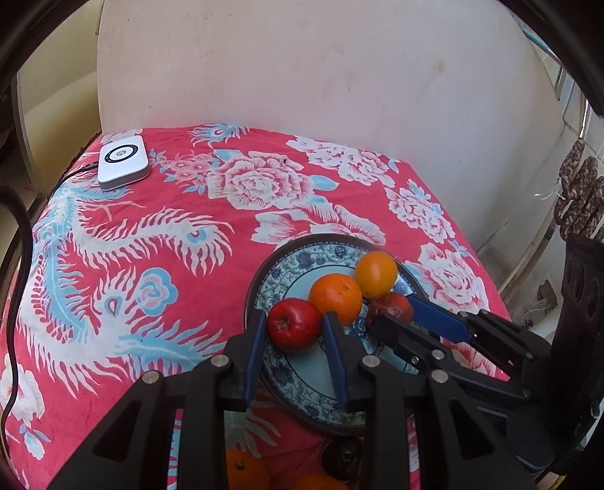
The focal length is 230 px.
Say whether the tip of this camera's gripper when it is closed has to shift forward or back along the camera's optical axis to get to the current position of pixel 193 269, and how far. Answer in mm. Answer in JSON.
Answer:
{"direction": "forward", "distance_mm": 21}

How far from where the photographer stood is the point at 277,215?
20.1cm

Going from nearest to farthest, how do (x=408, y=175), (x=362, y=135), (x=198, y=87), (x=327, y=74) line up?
(x=198, y=87) → (x=327, y=74) → (x=362, y=135) → (x=408, y=175)

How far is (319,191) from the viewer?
248 mm

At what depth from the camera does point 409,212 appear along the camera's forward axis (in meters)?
0.281

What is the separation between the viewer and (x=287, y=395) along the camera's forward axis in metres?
0.109

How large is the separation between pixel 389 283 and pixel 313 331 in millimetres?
74

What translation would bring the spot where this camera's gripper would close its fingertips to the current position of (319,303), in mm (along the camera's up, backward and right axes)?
(8, -2, 16)

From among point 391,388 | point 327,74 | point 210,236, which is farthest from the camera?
point 327,74

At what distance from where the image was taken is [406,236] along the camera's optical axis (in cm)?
24.2

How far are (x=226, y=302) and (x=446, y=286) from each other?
8.54 inches

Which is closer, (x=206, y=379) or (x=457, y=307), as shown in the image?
(x=206, y=379)

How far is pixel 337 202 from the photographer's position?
24.2cm

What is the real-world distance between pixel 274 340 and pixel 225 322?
0.120 ft

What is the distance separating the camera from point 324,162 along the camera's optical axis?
296 millimetres

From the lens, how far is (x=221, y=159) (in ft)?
0.787

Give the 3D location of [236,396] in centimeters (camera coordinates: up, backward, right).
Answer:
(-4.6, -6.6, -1.8)

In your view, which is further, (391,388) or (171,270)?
(171,270)

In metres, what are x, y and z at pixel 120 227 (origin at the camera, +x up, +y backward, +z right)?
(0.025, -0.152, -0.141)

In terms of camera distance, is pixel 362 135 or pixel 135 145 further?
pixel 362 135

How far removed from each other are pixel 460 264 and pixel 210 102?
1.317 ft

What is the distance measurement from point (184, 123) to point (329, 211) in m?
0.243

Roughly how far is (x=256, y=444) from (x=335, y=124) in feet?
1.303

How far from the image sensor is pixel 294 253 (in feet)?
0.554

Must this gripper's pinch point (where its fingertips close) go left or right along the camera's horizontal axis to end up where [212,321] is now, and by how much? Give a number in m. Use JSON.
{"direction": "left", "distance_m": 0.049}

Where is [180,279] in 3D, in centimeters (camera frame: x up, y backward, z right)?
(-1.5, -14.4, -7.6)

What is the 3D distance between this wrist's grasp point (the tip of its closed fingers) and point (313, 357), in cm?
3.0
